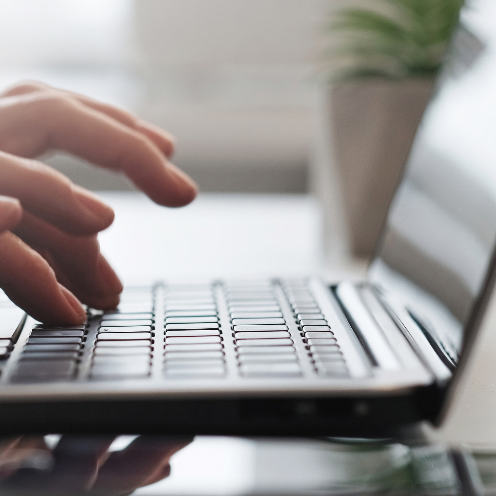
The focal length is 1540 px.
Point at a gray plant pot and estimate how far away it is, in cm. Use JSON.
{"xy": [373, 149], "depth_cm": 62.3}
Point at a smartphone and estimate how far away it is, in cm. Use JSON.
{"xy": [337, 485], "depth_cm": 31.4}
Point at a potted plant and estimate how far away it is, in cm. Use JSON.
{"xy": [393, 56], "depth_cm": 64.4}
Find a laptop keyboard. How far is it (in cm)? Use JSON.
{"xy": [151, 339], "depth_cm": 40.4}
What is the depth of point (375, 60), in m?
0.65
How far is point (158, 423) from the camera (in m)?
0.35
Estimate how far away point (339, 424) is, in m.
0.35
